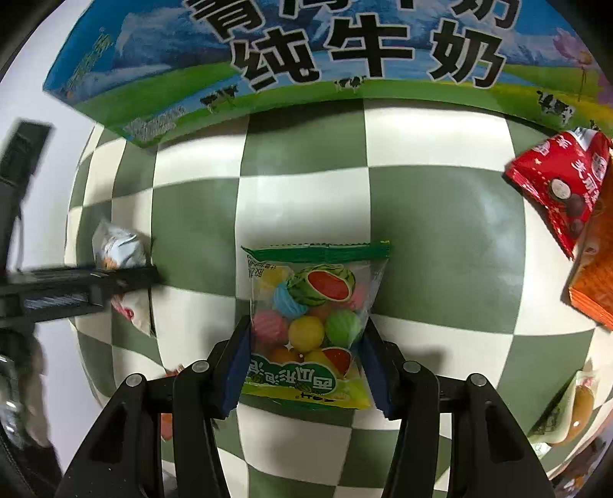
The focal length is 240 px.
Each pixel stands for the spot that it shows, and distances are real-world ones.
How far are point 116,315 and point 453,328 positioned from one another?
267 mm

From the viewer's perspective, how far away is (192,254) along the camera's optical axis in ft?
0.45

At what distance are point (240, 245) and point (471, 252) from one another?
0.12 m

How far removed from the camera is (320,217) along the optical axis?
0.371 ft

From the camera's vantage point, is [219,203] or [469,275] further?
[219,203]

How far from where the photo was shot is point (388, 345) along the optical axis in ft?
0.29

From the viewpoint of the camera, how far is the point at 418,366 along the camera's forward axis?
74mm

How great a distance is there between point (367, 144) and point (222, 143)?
0.09 metres

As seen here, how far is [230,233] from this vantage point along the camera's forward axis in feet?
0.43

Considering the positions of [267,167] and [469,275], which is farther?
[267,167]

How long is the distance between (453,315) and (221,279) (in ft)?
0.41

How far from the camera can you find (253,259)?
104 millimetres

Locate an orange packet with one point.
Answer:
(594, 276)

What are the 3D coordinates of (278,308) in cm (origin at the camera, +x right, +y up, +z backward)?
(-1.2, -2.1, -9.9)

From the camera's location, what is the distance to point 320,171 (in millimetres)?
112

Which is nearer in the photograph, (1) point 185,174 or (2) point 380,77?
(2) point 380,77

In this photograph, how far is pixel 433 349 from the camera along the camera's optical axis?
9.5 centimetres

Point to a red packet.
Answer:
[563, 184]

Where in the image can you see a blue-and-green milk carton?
(291, 58)

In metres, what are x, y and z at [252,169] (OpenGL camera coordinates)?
(-0.030, 0.052, -0.126)
